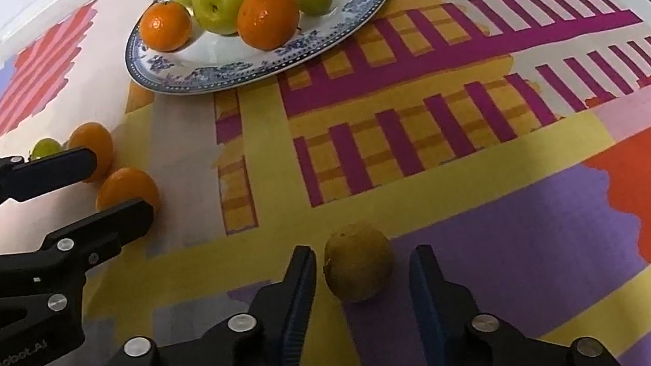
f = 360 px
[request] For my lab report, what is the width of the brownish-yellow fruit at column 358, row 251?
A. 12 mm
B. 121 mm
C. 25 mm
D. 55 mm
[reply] C
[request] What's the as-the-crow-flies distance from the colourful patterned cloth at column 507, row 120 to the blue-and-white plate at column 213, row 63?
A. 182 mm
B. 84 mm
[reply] A
